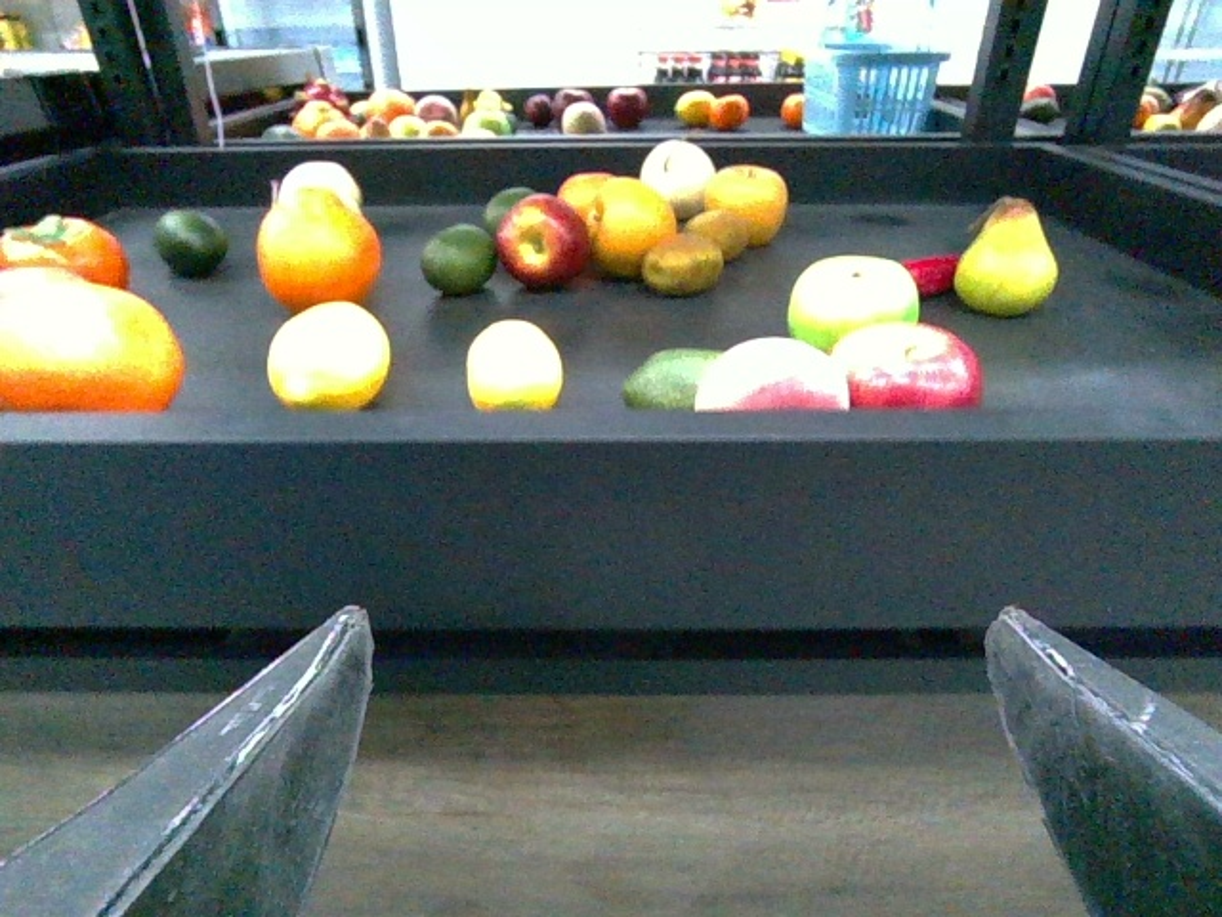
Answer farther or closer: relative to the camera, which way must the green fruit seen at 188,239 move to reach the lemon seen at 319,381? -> closer
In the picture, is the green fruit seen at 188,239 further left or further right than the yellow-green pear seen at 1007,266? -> left
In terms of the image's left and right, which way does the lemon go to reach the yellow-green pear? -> right
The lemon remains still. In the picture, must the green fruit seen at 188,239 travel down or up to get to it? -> down
